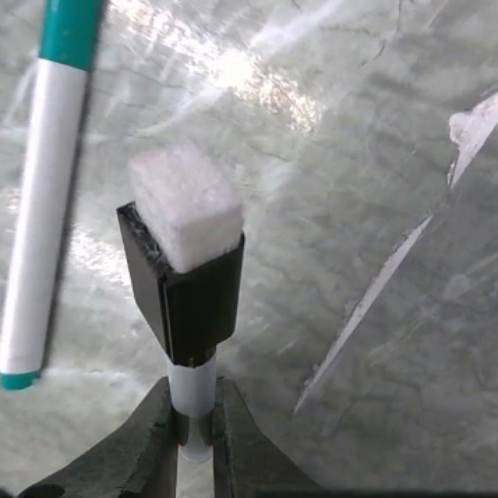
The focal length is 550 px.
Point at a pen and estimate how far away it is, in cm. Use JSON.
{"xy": [63, 36], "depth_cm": 13.3}
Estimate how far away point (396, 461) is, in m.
0.154
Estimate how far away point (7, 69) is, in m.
0.147
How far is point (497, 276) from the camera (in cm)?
13.5
